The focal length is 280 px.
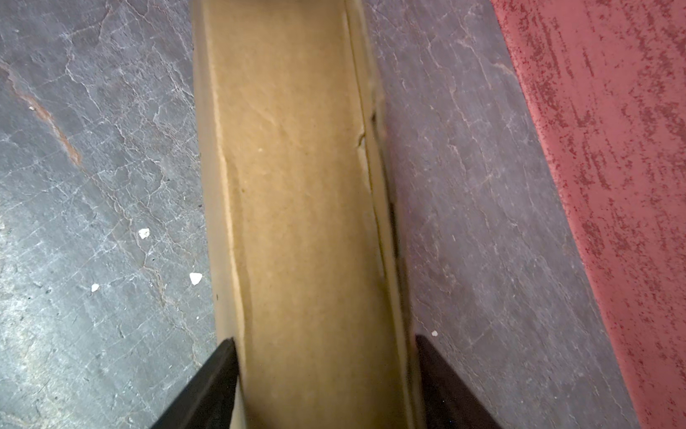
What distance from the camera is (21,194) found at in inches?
6.52

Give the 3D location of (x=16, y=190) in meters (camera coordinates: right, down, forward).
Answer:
(-0.215, -0.014, 0.164)

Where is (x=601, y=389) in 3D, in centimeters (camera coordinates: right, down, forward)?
(35.1, 22.1, 43.5)

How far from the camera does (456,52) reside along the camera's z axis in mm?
365

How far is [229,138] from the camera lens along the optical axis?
0.262ft

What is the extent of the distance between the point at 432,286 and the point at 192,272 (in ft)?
0.782

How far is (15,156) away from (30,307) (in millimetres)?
93

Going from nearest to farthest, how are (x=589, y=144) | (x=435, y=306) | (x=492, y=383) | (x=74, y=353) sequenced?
1. (x=74, y=353)
2. (x=435, y=306)
3. (x=492, y=383)
4. (x=589, y=144)

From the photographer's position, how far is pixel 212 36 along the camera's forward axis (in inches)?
3.21

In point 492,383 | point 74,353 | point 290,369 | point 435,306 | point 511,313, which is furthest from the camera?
point 511,313

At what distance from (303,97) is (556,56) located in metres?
0.466

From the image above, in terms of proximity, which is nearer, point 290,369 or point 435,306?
point 290,369

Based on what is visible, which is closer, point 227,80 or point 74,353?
point 227,80

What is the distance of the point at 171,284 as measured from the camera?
8.02 inches

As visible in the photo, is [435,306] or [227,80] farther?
[435,306]

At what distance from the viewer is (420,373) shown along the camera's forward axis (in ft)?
0.276

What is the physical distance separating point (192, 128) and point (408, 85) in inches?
9.30

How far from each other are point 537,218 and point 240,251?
1.441 feet

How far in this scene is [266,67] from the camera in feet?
0.276

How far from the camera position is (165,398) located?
19.8cm

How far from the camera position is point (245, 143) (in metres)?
0.081

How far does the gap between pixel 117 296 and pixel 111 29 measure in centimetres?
18.8

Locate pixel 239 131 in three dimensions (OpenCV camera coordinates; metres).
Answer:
(-0.031, -0.023, 0.080)
